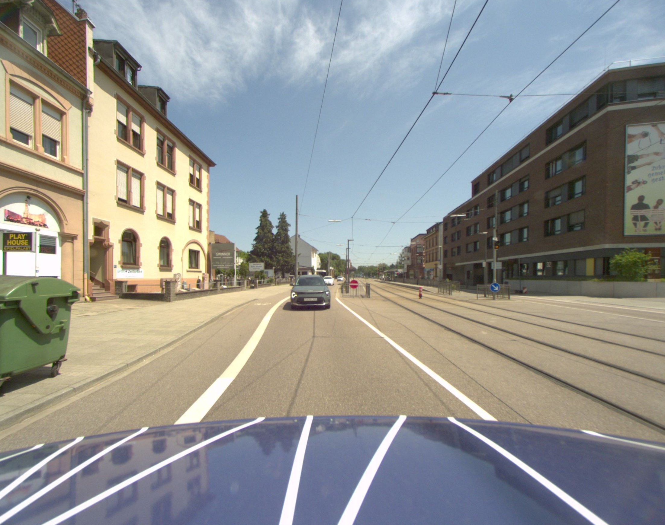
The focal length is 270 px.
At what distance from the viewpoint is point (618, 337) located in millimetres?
8073

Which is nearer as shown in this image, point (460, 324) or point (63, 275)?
point (460, 324)

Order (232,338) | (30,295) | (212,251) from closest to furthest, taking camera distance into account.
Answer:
(30,295) → (232,338) → (212,251)

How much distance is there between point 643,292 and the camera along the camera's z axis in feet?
69.0

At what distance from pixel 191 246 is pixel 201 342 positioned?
1622cm

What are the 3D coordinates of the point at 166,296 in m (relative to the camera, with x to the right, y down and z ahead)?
(-8.31, 1.71, 12.95)

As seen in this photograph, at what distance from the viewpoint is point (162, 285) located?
13789mm

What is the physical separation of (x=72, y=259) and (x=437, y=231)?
68.5 meters

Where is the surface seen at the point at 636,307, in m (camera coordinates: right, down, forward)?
(16.45, 2.54, 16.37)

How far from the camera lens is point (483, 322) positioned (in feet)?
33.1

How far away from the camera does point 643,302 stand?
18244mm

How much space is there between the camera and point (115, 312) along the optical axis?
9909mm

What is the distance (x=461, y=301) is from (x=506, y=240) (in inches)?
976

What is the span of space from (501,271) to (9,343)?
45.3 m

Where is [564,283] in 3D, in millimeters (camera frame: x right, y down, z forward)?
(19947, 1960, 25665)

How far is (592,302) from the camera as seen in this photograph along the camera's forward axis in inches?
748

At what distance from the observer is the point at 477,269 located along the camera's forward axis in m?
47.0

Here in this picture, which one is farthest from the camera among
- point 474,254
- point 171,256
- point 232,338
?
point 474,254

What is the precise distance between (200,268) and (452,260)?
49.5 metres

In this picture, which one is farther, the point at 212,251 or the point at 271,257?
the point at 271,257

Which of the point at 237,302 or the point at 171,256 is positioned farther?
the point at 171,256

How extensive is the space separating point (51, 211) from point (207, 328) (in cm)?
841

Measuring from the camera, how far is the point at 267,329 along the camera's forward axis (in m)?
8.26
